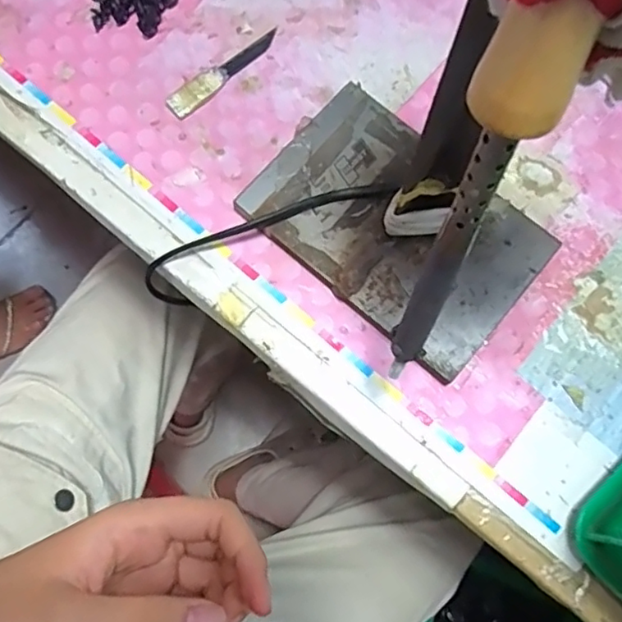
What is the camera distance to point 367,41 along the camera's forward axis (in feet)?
1.186

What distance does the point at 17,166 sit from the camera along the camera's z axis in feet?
3.700

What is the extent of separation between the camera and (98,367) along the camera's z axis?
0.507 metres

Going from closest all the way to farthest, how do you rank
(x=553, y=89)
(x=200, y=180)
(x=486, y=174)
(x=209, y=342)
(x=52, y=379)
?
1. (x=553, y=89)
2. (x=486, y=174)
3. (x=200, y=180)
4. (x=52, y=379)
5. (x=209, y=342)

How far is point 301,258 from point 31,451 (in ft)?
0.989

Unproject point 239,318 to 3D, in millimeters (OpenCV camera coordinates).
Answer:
(-38, 4, 315)

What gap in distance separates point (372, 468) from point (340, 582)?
0.140 meters

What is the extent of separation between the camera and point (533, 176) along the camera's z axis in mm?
343

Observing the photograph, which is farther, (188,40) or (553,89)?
(188,40)

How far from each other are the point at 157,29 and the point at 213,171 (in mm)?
99

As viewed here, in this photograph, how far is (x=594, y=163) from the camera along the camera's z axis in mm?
346

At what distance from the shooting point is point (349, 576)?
1.669 ft

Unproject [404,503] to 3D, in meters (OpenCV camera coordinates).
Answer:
(0.089, 0.182, 0.561)

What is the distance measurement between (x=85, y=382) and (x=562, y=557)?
0.382m

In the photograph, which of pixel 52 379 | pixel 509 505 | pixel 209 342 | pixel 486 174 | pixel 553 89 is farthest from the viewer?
pixel 209 342

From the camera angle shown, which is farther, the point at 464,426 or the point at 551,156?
the point at 551,156

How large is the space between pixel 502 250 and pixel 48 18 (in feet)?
0.975

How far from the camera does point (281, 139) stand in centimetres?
34.3

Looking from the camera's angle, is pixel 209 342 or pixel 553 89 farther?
pixel 209 342

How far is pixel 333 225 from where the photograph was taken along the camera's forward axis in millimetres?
319

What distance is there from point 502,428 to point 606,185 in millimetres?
155

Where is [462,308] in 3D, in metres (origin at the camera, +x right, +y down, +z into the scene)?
(0.079, -0.001, 0.310)

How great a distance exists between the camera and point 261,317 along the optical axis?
315 millimetres
